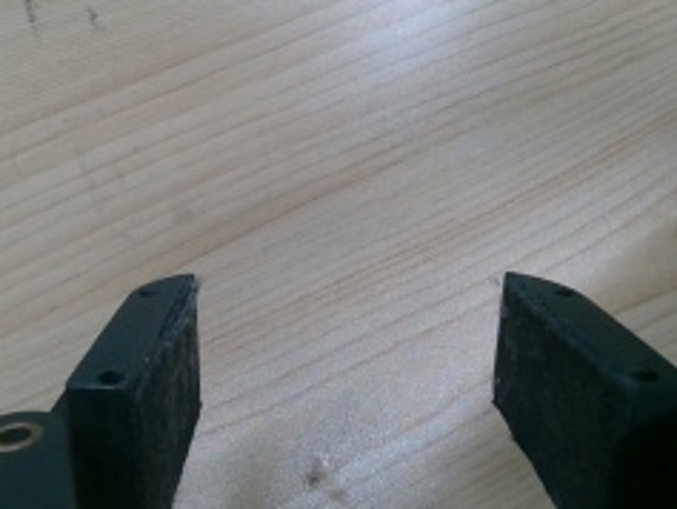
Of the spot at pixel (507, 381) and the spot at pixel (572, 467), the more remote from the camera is the spot at pixel (507, 381).
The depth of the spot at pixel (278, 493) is 13.0 cm.
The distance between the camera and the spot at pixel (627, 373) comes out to 7.4 cm.
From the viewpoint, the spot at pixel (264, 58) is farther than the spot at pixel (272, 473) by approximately 7.6 cm.
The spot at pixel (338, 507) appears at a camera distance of 12.9 cm.
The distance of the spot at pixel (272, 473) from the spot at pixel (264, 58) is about 13.6 cm.
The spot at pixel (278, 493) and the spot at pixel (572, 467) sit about 6.9 cm from each other.
